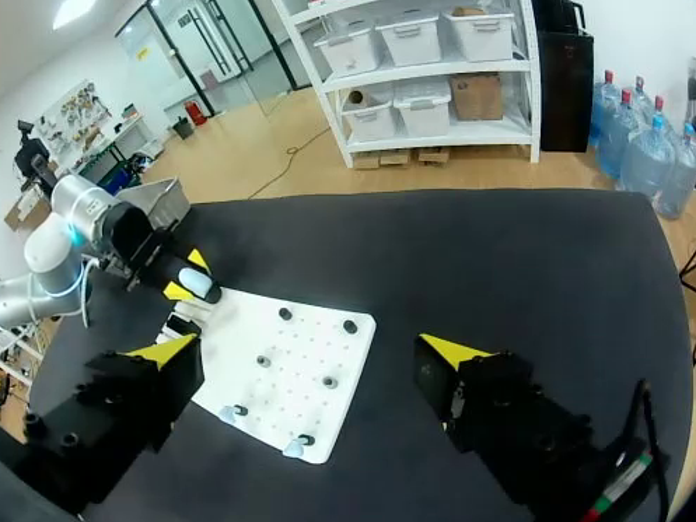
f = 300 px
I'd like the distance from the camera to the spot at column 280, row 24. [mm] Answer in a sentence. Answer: The z-distance from the camera to the spot at column 280, row 24 is 2487 mm.
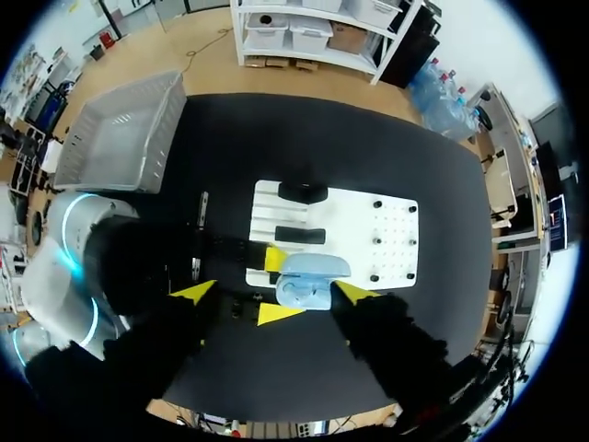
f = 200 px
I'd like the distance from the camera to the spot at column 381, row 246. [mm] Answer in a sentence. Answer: The z-distance from the camera to the spot at column 381, row 246 is 286 mm.
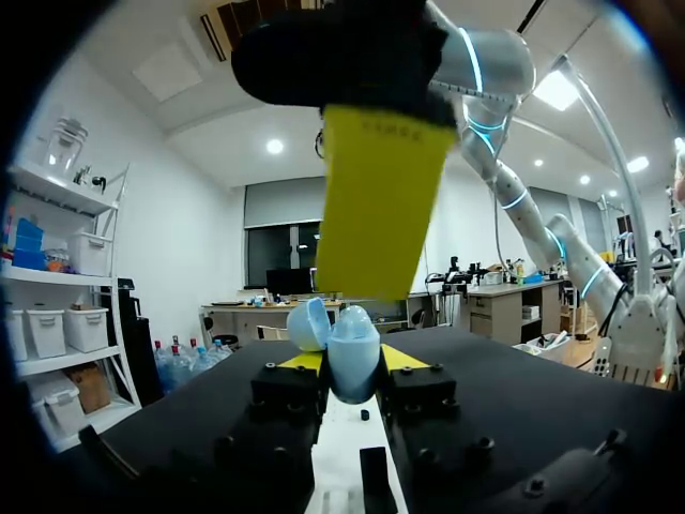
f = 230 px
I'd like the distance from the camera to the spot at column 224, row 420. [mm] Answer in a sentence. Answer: The z-distance from the camera to the spot at column 224, row 420 is 207 mm.
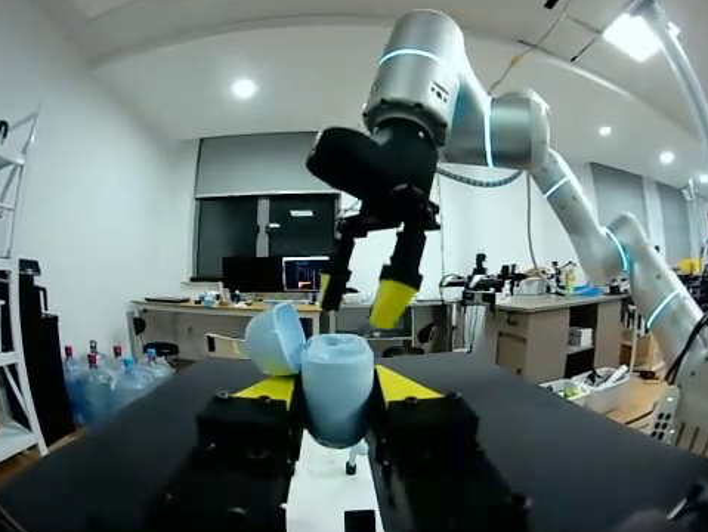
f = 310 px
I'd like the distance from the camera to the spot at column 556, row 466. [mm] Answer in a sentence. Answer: The z-distance from the camera to the spot at column 556, row 466 is 220 mm.
